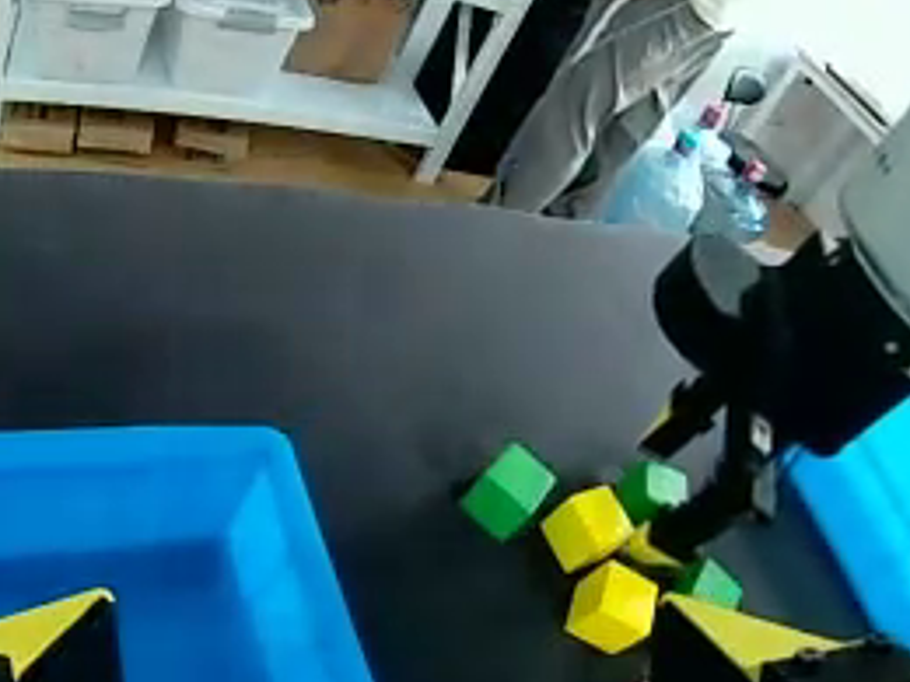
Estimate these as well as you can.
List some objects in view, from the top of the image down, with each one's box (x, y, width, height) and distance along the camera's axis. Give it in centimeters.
- cardboard box: [0, 101, 77, 56]; 139.0 cm
- cardboard box: [77, 108, 77, 49]; 147.5 cm
- cardboard box: [175, 115, 77, 49]; 158.8 cm
- large water bottle: [602, 129, 102, 105]; 165.6 cm
- green cube: [462, 444, 94, 98]; 33.6 cm
- green cube: [616, 458, 74, 67]; 35.4 cm
- yellow cube: [542, 486, 92, 88]; 33.9 cm
- green cube: [672, 556, 70, 53]; 34.1 cm
- yellow cube: [567, 560, 91, 94]; 30.9 cm

